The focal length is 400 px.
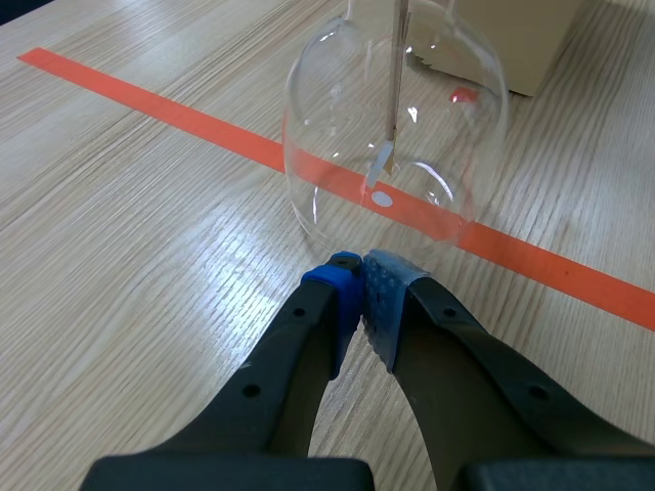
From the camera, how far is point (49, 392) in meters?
0.162

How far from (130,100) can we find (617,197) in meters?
0.305

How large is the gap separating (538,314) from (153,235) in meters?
0.188

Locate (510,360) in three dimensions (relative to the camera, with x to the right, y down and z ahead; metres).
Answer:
(0.039, 0.023, 0.087)

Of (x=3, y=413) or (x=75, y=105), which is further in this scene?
(x=75, y=105)

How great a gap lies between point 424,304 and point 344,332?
3.5cm

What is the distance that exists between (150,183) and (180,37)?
16.3 centimetres

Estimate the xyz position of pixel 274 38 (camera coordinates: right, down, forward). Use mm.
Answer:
(-44, -169, 313)

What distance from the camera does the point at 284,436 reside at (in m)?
0.075

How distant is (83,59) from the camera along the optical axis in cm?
30.2

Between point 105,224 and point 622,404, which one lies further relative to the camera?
point 105,224

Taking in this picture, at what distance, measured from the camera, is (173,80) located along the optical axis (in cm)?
28.3

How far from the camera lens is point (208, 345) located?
0.564ft

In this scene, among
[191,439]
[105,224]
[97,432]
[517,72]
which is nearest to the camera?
[191,439]

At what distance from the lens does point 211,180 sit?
8.89 inches

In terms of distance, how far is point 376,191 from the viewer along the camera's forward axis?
8.61 inches

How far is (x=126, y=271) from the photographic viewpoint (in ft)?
0.633

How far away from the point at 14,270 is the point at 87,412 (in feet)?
0.291

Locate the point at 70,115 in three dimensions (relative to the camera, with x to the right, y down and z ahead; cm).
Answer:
(-17.3, -9.2, 26.3)

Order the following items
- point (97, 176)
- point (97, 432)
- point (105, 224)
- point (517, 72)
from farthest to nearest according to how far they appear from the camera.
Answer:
point (517, 72)
point (97, 176)
point (105, 224)
point (97, 432)

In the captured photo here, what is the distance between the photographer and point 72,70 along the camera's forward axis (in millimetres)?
295

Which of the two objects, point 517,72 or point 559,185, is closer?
point 559,185

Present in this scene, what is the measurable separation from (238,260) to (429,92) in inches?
6.89
